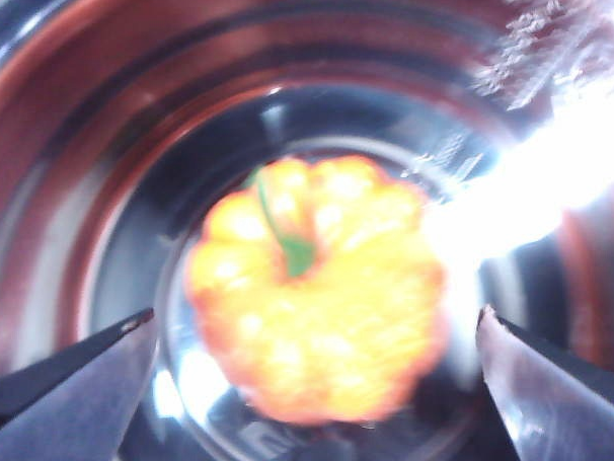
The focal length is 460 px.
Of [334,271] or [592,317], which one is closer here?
[334,271]

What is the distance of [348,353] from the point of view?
0.116m

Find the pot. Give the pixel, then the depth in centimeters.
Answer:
[78, 193], 16.8 centimeters

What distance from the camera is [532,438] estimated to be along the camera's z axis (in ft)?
0.334

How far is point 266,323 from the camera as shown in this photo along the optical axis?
120 mm

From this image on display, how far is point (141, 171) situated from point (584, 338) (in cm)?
17.7

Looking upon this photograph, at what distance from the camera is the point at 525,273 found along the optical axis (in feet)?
0.585

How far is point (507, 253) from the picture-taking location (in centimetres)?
18.2

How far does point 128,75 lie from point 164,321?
0.093 m

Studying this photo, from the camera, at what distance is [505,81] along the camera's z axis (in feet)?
0.515

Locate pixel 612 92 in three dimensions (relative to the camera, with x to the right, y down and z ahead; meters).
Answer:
(0.090, -0.041, 0.133)

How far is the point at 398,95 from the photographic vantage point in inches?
7.30

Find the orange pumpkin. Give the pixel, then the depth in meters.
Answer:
(316, 289), 0.121 meters

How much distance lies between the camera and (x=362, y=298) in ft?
0.389

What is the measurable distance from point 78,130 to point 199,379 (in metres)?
0.099

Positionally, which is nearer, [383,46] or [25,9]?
[25,9]

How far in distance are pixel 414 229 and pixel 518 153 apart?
76mm

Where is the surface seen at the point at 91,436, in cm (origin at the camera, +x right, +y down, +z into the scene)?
(-4.5, 4.3, 9.7)
